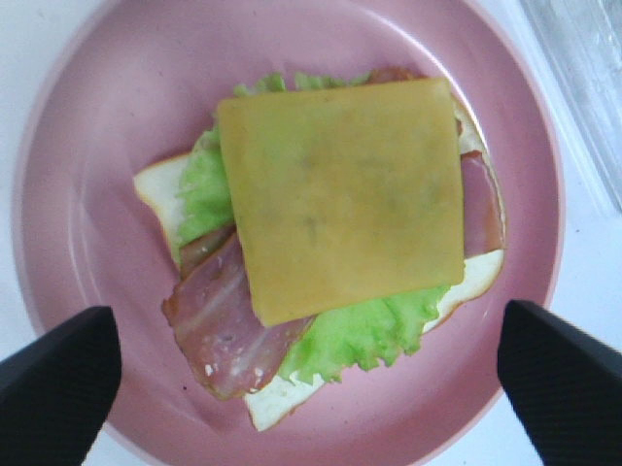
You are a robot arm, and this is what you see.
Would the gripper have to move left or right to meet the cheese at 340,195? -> right
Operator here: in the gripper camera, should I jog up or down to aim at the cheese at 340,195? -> up
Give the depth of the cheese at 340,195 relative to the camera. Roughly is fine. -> 17 centimeters
